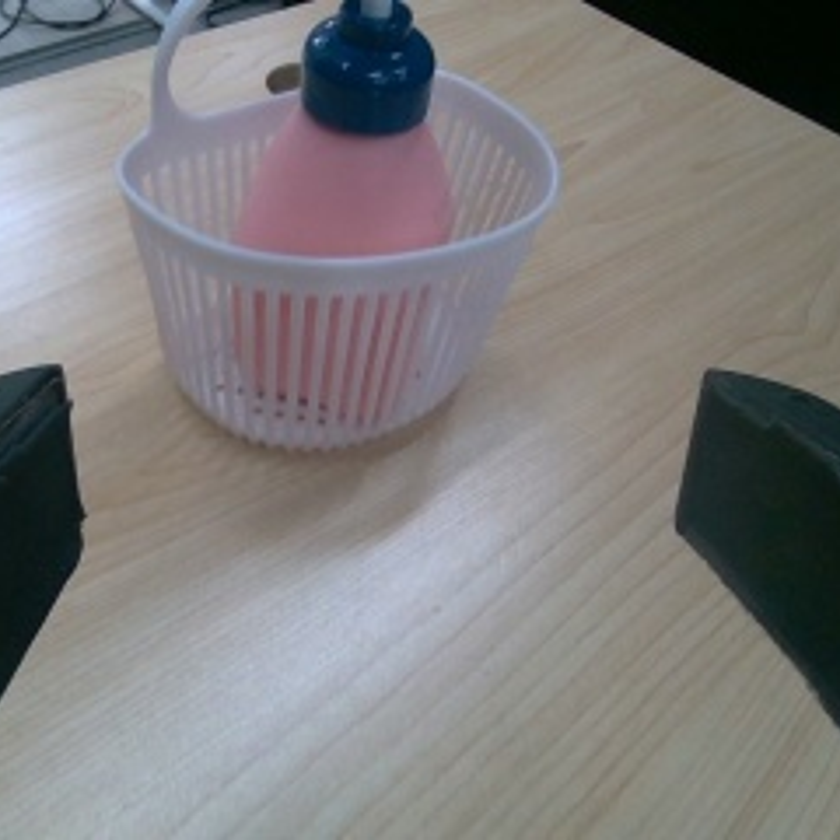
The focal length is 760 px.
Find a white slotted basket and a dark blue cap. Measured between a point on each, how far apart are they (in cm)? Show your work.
White slotted basket: pixel (334, 358), depth ≈ 23.8 cm
Dark blue cap: pixel (365, 61), depth ≈ 20.2 cm
Difference in the image plane ≈ 7.7 cm
Depth difference = 23.8 - 20.2 = 3.6 cm
Straight-line distance = sqrt(difference in the image plane^2 + depth difference^2) = sqrt(7.7^2 + 3.6^2) = 8.5 cm
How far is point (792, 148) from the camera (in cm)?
45.0
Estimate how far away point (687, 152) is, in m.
0.438
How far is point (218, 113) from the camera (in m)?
0.250
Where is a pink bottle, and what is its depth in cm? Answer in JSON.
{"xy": [348, 183], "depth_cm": 21.8}
